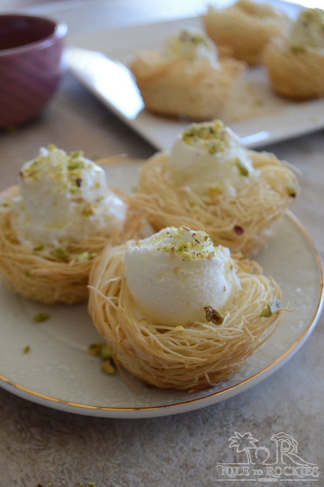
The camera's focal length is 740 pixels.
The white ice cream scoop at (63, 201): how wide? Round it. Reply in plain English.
Around 5 cm across.
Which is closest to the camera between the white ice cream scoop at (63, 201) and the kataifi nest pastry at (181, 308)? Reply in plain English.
The closer one is the kataifi nest pastry.
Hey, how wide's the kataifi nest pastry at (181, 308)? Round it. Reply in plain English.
8 cm wide.
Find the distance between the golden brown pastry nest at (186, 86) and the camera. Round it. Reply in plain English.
Roughly 47 cm.
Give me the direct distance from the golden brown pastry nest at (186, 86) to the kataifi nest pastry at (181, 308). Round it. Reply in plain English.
approx 22 cm
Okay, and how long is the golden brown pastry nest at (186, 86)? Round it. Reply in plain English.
About 6 cm, I think.
